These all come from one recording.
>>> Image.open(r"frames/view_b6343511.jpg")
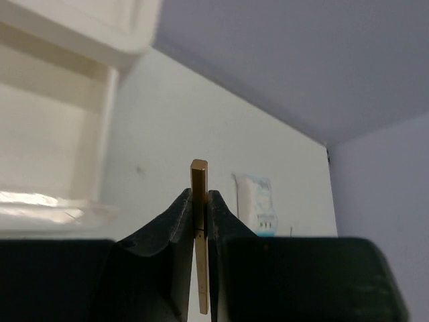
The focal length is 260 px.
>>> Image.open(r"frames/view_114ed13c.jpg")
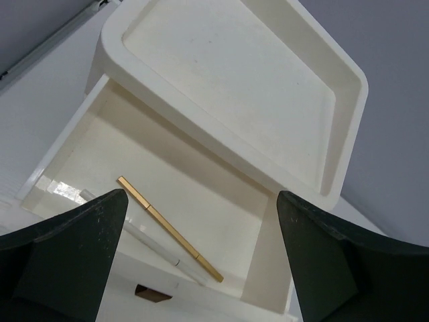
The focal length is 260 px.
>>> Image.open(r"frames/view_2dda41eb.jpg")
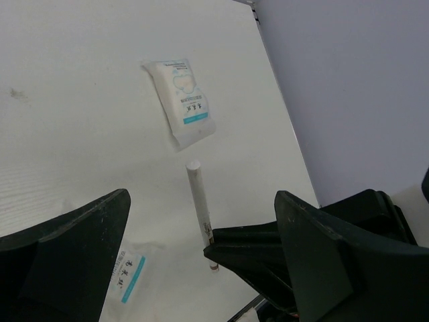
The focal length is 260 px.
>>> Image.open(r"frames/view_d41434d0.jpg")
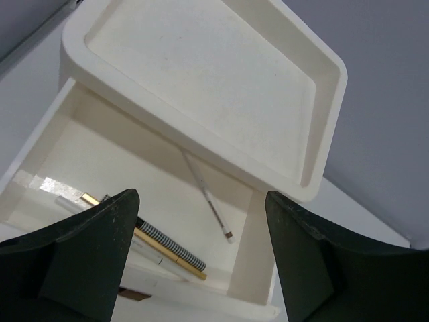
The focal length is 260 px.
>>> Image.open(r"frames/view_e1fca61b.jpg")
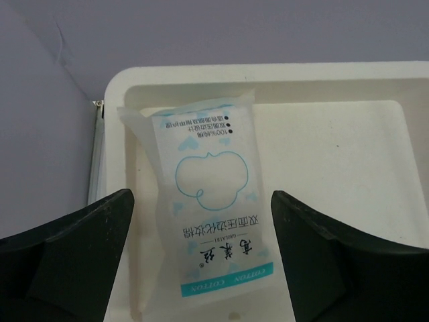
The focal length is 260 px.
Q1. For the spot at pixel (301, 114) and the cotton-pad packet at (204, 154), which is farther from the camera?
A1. The spot at pixel (301, 114).

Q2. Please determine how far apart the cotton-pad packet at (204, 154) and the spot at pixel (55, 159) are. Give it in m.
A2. 0.289 m.

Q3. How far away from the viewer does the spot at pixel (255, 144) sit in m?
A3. 0.193 m.

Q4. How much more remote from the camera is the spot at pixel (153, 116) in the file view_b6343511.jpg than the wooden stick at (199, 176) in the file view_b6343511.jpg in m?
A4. 0.360 m.

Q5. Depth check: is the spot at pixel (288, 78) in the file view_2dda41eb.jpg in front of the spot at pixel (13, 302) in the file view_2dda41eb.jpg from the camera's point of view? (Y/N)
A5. N.

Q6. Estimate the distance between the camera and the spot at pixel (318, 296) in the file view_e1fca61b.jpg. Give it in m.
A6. 0.088 m.

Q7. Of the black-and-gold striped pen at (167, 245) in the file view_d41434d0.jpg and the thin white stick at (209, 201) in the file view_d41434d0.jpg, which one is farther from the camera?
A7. The thin white stick.

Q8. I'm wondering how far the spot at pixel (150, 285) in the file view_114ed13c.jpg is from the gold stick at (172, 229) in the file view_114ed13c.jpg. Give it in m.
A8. 0.084 m.

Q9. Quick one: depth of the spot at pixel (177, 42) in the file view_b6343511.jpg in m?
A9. 0.541 m.

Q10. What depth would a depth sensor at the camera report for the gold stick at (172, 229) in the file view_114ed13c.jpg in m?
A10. 0.267 m.

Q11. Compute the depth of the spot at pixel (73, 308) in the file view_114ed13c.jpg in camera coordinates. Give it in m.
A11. 0.093 m.

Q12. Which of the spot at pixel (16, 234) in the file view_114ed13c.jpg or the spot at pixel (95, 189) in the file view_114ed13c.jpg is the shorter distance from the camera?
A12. The spot at pixel (16, 234) in the file view_114ed13c.jpg.

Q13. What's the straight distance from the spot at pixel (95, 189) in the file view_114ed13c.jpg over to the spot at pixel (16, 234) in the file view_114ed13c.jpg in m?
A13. 0.166 m.

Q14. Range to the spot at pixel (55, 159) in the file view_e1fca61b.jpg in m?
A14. 0.366 m.

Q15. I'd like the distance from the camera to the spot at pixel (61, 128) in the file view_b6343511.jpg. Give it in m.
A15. 0.217 m.

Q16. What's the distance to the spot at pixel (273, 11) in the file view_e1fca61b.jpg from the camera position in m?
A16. 0.286 m.

